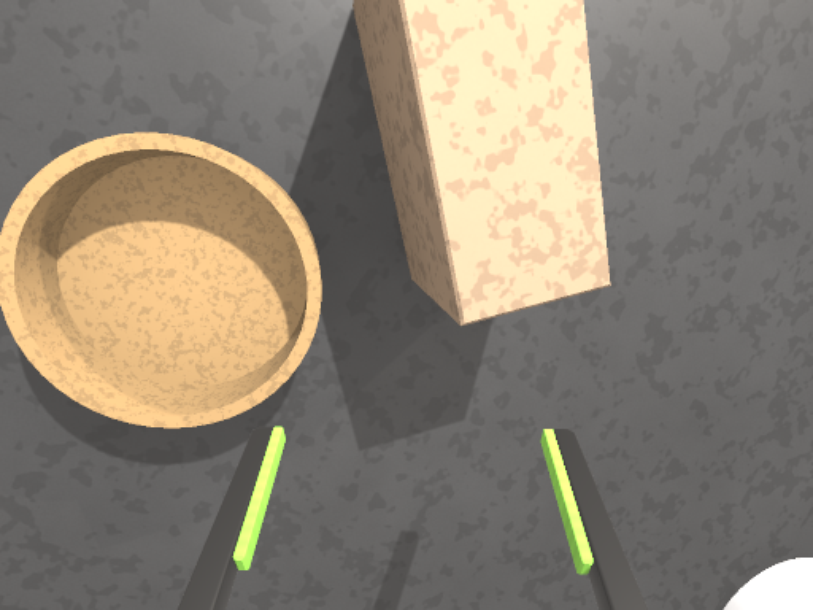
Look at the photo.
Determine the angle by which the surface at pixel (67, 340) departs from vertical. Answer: Roughly 1 degree
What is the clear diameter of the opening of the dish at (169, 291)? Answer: Roughly 8 cm
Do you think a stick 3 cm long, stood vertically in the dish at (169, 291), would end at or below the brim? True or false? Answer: False
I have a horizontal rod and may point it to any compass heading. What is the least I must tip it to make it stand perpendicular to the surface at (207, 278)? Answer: Roughly 90 degrees
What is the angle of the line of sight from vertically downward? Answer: Roughly 17 degrees
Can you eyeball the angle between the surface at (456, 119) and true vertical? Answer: Roughly 90 degrees
